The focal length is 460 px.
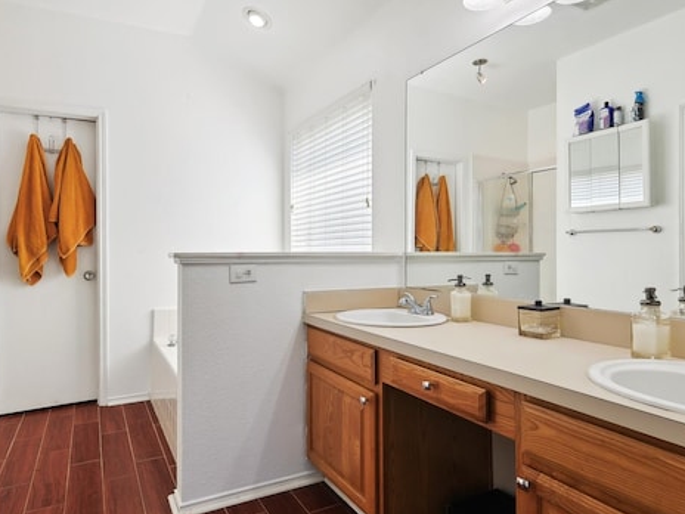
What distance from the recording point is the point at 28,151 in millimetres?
2938

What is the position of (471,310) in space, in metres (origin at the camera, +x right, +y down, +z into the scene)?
(0.55, 0.23, 2.04)

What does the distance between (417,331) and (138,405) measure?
239cm

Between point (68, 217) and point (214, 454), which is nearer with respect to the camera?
point (214, 454)

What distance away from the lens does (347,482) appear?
6.14 feet

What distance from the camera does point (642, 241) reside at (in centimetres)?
145

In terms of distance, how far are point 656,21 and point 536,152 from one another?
53 centimetres

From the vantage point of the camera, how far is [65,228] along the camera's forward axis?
2.97 meters

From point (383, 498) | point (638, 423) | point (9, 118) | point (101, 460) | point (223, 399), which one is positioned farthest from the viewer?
point (9, 118)

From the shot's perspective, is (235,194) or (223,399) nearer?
(223,399)

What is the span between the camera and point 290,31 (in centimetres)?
296

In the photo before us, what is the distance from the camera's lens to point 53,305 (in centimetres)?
308

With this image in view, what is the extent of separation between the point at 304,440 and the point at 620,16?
2.06m

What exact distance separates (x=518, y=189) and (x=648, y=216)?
0.52 meters

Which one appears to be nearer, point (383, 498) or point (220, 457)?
point (383, 498)

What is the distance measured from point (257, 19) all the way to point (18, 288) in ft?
7.87

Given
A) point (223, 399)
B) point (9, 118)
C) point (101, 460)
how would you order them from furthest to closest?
point (9, 118)
point (101, 460)
point (223, 399)

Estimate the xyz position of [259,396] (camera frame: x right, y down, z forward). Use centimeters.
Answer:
(-38, 63, 208)

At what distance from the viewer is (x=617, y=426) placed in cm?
96

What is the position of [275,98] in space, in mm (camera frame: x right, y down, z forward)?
(-569, -1328, 3766)

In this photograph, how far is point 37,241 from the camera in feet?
9.49

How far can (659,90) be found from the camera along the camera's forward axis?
4.52 feet

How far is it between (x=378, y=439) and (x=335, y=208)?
68.5 inches
